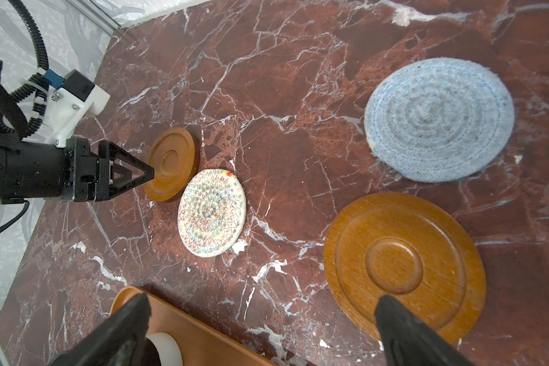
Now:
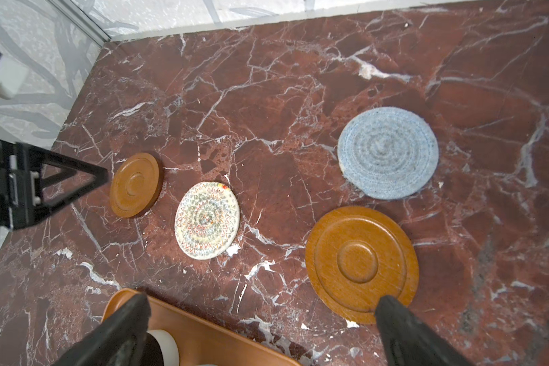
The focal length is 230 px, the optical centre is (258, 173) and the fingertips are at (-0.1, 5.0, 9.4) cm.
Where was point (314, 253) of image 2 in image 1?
[334, 253]
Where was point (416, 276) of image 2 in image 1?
[482, 289]
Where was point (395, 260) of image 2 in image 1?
[448, 265]
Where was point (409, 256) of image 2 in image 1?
[470, 260]
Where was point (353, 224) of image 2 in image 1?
[387, 215]
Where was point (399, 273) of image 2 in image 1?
[455, 283]
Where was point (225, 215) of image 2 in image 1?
[230, 207]
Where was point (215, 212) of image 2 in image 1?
[219, 204]
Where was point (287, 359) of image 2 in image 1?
out of view
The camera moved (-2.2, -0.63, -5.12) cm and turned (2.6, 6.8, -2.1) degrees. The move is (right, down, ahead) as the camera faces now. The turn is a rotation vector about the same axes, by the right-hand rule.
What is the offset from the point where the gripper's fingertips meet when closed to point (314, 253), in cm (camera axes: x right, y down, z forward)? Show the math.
Same point in image 1: (334, 253)
Lens distortion: small
Corrected for the turn = (334, 253) rotated by (-2.6, -6.8, 2.1) degrees = (303, 264)
Parallax in x = 303 - 314 = -11 px
Pixels from centre = 303 - 258 = 45 px
Depth = (focal length * move right - pixels from centre * move ahead) / parallax = (230 * (-2.2) - 45 * (-5.12)) / (-11) = (-506 - (-230.4)) / (-11) = -275.6 / (-11) = 25.1 cm
Right of the camera ≈ 6.0 cm
Down from the camera ≈ 8.1 cm
From the fingertips = (right, down, depth) - fingertips = (6.0, 8.1, 25.1) - (-0.1, 5.0, 9.4) = (6.1, 3.1, 15.7) cm
Between the fingers? no
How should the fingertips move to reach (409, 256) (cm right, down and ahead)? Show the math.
Same point in image 1: (470, 260)
Lens distortion: small
Corrected for the turn = (470, 260) rotated by (-2.6, -6.8, 2.1) degrees = (424, 270)
Parallax in x = 424 - 409 = 15 px
Pixels from centre = 424 - 258 = 166 px
Depth = (focal length * move right - pixels from centre * move ahead) / parallax = (230 * (-2.2) - 166 * (-5.12)) / 15 = (-506 - (-849.92)) / 15 = 343.92 / 15 = 22.9 cm
Right of the camera ≈ 15.1 cm
Down from the camera ≈ 7.7 cm
From the fingertips = (right, down, depth) - fingertips = (15.1, 7.7, 22.9) - (-0.1, 5.0, 9.4) = (15.2, 2.7, 13.5) cm
Between the fingers? no
